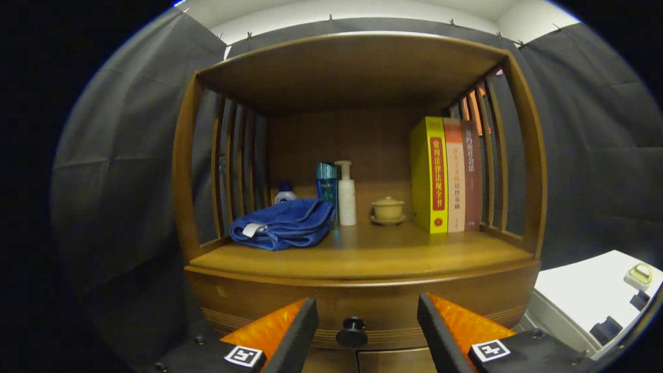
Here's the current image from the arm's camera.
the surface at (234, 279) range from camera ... 0.275 m
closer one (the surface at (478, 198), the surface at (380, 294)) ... The surface at (380, 294)
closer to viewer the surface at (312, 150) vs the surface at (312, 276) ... The surface at (312, 276)
